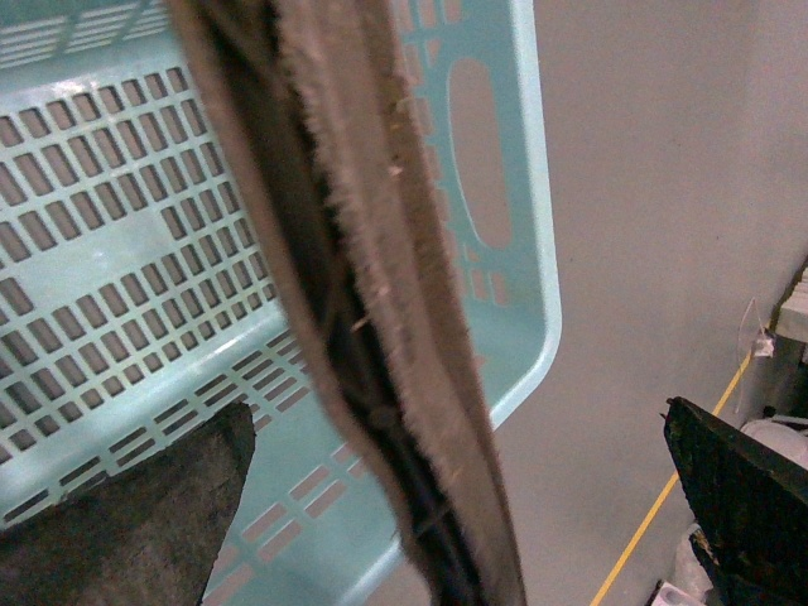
Operator: How far forward must the end effector still travel before its fingertips draw even with the basket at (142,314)? Round it. Spell it out.
Robot: twenty centimetres
Operator: How big is the sideways gap from the hand to the basket, and which way? Round it. Spell it out.
Robot: left by eighteen centimetres
